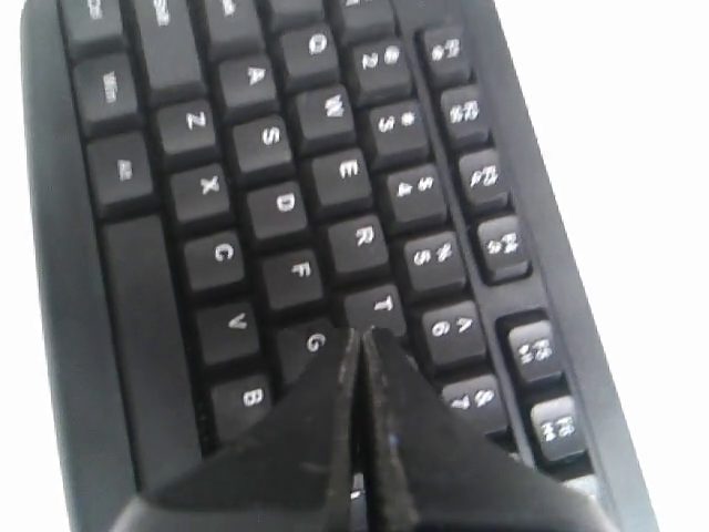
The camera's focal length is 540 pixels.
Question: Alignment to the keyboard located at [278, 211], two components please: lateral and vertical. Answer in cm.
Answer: Left by 2.1 cm, up by 3.1 cm.

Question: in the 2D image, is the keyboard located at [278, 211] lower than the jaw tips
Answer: No.

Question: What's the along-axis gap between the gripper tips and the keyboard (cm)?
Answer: Around 3.9 cm.

